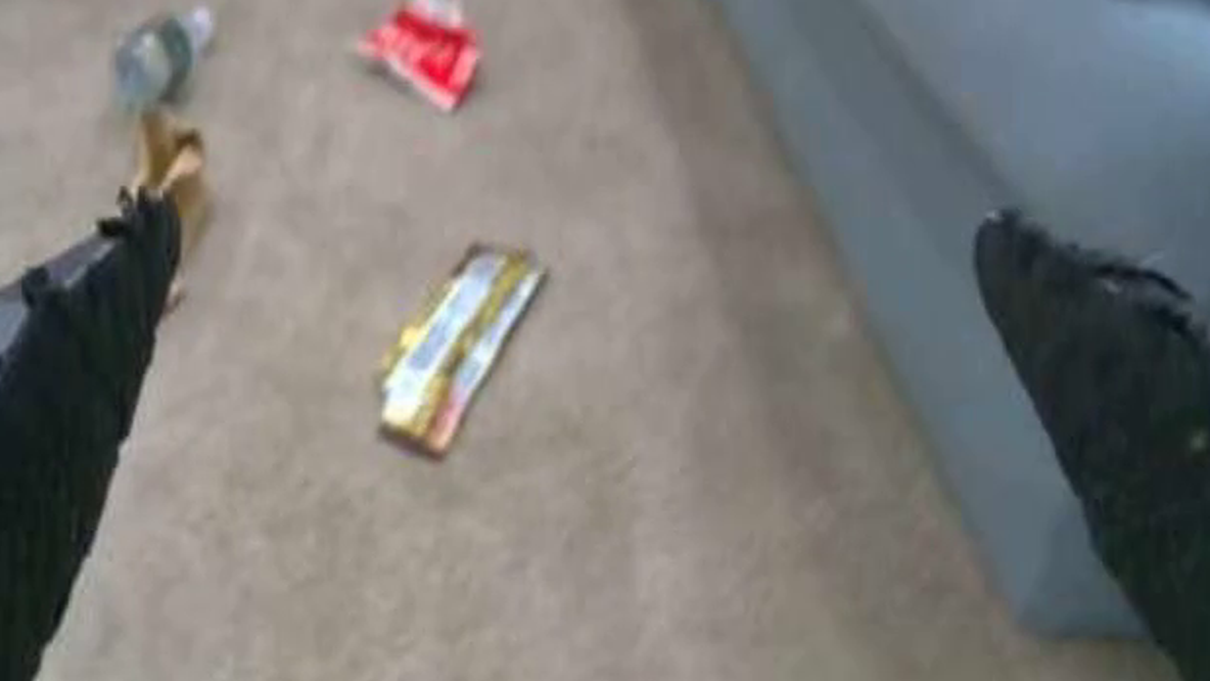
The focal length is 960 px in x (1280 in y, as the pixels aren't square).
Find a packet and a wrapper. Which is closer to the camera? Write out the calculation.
Packet: at (423, 47), depth ≈ 106.9 cm
Wrapper: at (461, 345), depth ≈ 72.7 cm
Compare the depths: 72.7 < 106.9
Closer to the camera: wrapper
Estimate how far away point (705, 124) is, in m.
1.014
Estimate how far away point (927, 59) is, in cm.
64.3
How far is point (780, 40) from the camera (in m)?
0.972
